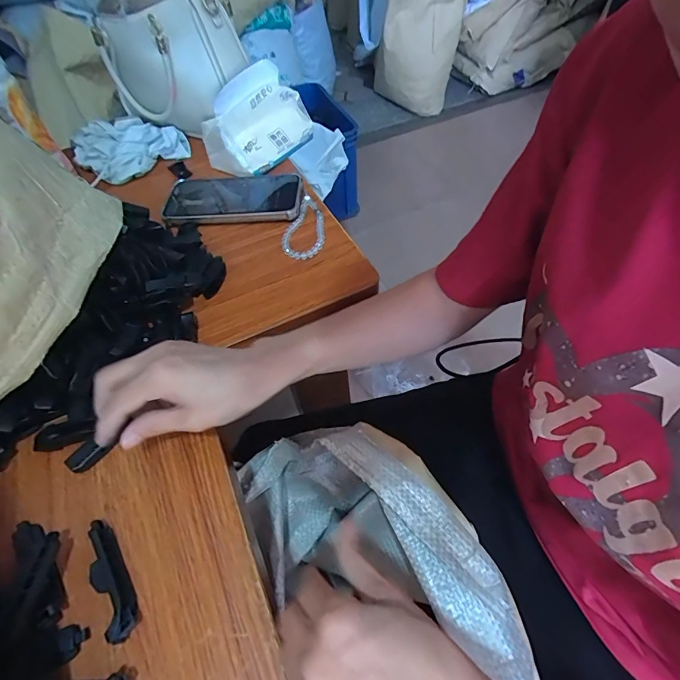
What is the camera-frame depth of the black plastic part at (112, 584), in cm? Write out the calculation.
Edges: (94, 520), (127, 639)
True size across the line of sight: about 8.1 cm
Apparent size = sqrt((127 - 94)^2 + (639 - 520)^2) = 123 px
Focal length: about 390 px
Distance = focal length * true size / apparent size = 390 * 8.1 / 123 = 25.7 cm
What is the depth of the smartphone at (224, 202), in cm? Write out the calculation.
Edges: (166, 202), (303, 196)
True size across the line of sight: about 17.4 cm
Apparent size = sqrt((303 - 166)^2 + (202 - 196)^2) = 137 px
Distance = focal length * true size / apparent size = 390 * 17.4 / 137 = 49.5 cm
